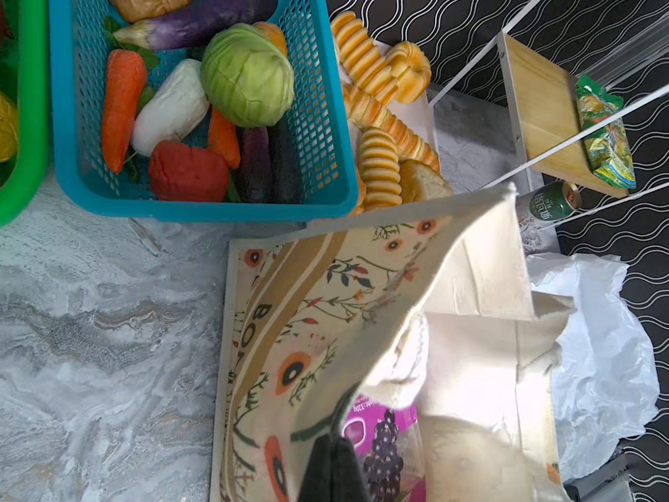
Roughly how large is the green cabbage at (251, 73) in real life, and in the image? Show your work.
True span ≈ 8.6 cm
Edge pixels: (216, 109), (277, 48)
Apparent span = √((277 − 216)² + (109 − 48)²) = 86 px
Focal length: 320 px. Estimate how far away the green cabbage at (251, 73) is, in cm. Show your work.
Distance from the camera = focal length × true span ÷ apparent span = 320 × 8.6 ÷ 86 = 32.0 cm
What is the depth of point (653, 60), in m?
0.635
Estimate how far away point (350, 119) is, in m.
0.507
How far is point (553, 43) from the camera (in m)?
0.629
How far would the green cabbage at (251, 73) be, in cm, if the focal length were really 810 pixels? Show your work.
Distance from the camera = focal length × true span ÷ apparent span = 810 × 8.6 ÷ 86 = 81.0 cm
